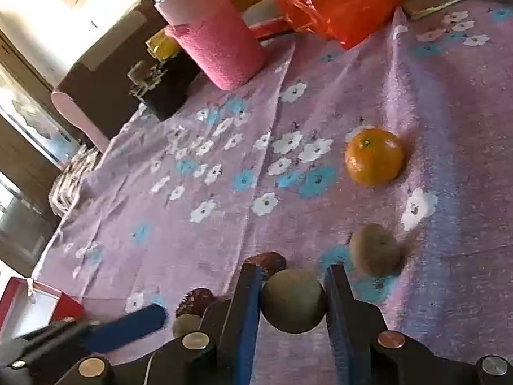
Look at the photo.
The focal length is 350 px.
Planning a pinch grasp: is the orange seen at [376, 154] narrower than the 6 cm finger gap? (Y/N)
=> Y
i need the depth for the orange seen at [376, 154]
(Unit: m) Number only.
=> 0.189
